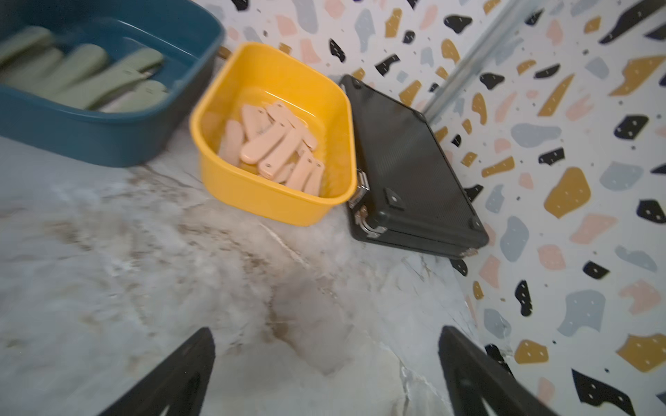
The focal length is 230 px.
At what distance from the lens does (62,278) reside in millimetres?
156

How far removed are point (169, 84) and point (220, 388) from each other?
0.31m

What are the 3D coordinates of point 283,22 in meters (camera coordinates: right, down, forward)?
(-0.073, -0.283, 0.384)

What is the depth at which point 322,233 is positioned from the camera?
0.913 ft

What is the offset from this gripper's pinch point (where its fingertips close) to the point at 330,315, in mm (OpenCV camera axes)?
(2, 48, 133)

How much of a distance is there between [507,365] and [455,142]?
357 millimetres

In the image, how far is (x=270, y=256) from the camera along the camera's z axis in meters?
0.23

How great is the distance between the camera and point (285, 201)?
0.701 ft

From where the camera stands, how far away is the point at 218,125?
0.868 feet

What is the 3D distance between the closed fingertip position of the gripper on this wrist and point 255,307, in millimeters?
126

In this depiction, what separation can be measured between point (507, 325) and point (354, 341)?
0.822 ft

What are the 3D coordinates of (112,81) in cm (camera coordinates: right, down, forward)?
(-21.2, -11.4, 23.0)

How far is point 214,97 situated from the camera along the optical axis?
22.7 cm

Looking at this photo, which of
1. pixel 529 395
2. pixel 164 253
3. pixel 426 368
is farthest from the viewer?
pixel 426 368

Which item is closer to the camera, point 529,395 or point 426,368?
point 529,395

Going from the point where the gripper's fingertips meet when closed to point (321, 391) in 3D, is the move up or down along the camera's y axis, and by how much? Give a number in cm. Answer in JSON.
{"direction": "down", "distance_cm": 8.9}

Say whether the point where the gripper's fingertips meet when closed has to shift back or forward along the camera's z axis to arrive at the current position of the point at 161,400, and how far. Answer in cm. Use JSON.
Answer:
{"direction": "back", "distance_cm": 2.9}

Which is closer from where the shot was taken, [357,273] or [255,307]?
[255,307]

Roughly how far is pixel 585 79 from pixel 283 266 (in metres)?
0.45

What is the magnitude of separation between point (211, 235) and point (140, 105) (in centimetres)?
14.6

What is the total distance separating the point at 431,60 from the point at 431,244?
343mm

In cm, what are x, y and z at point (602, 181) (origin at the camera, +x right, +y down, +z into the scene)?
(33.2, -2.8, 28.2)

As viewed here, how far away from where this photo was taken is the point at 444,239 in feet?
1.01

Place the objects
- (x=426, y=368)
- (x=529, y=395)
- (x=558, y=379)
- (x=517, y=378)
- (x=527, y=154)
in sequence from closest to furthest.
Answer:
(x=529, y=395)
(x=426, y=368)
(x=558, y=379)
(x=517, y=378)
(x=527, y=154)

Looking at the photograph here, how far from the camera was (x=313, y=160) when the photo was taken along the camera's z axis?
307 mm

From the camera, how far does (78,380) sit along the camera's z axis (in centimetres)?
13.6

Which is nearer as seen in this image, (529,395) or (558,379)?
(529,395)
